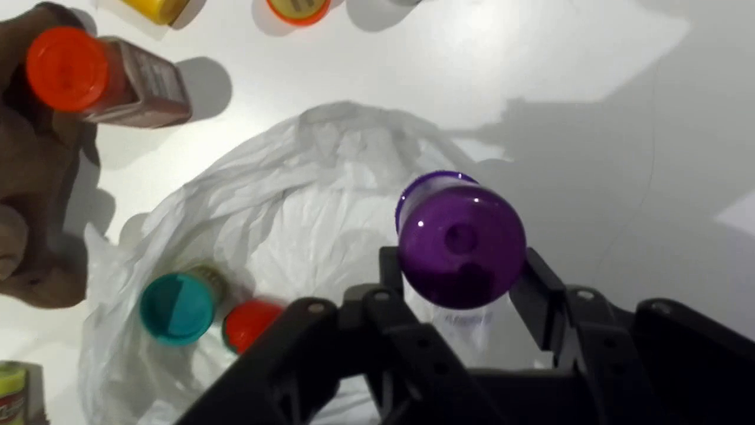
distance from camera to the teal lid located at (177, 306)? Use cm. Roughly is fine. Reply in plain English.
The camera sees the teal lid located at (177, 306) at a depth of 31 centimeters.
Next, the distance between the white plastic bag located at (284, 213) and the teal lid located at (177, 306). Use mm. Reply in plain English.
As the crow flies, the white plastic bag located at (284, 213) to the teal lid located at (177, 306) is 103 millimeters.
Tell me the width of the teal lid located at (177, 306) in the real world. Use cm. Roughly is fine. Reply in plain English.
The width across the teal lid located at (177, 306) works out to 5 centimeters.
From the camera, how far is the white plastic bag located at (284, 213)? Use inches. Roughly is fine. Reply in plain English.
Along the camera's viewing axis, the white plastic bag located at (284, 213) is 14 inches out.
